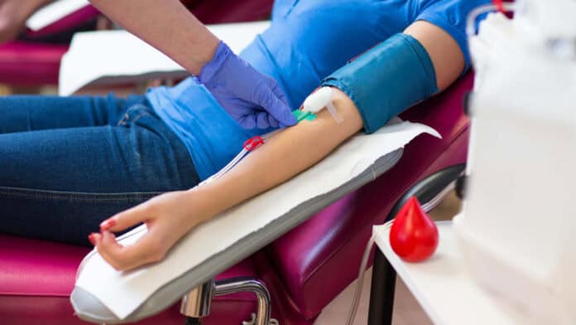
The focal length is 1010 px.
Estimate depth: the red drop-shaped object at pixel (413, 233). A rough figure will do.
approx. 130 centimeters
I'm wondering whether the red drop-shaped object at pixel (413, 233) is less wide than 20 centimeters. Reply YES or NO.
YES
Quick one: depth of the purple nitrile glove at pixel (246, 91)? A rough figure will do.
approx. 160 centimeters
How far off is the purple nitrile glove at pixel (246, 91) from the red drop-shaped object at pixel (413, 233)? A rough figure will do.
approx. 43 centimeters
